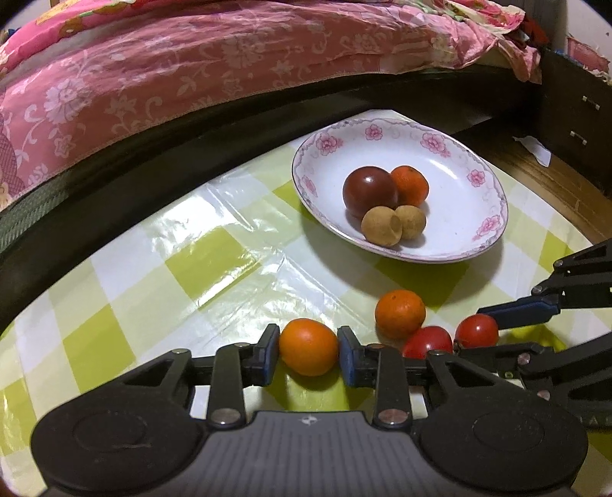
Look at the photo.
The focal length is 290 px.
Question: In this picture, how far from the camera is point (451, 41), in centimetres?
Answer: Estimated at 33.7 centimeters.

Question: camera to point (198, 83) longer than camera to point (440, 395)? (Y/N)
Answer: Y

Question: ok so point (256, 125) and point (456, 367), which one is further away from the camera in this shot
Answer: That's point (256, 125).

Question: Find the distance between point (81, 224) and the camera. Report lengths in centimetres.
Answer: Somewhere near 19.3 centimeters.

Question: Looking at this photo, what's the depth of point (544, 226), in centimetres?
Answer: Point (544, 226) sits about 22.0 centimeters away.

